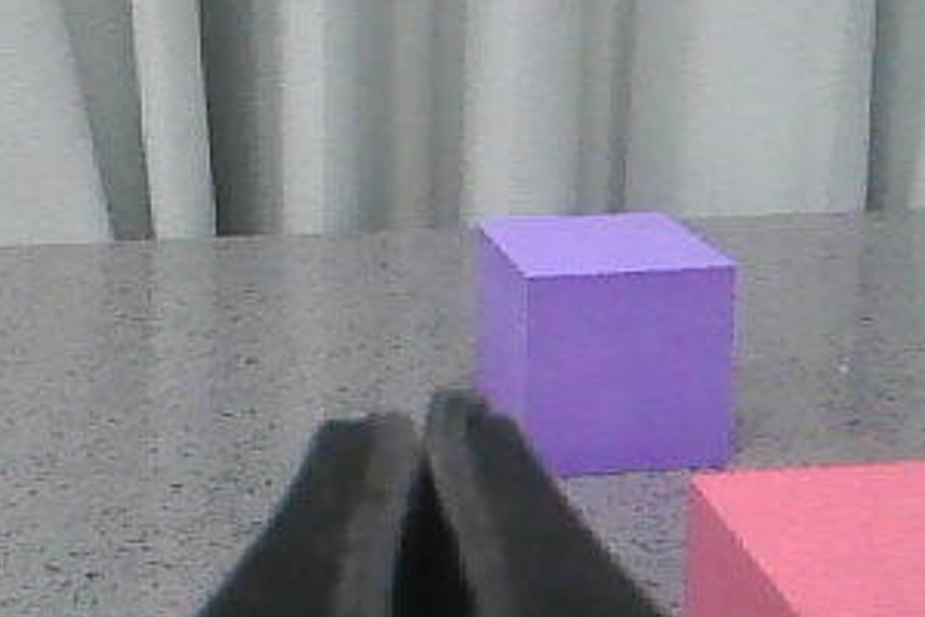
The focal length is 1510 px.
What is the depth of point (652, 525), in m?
0.398
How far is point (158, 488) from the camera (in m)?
0.420
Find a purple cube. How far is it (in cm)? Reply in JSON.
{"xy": [605, 310], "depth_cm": 41.6}
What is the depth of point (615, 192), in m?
0.742
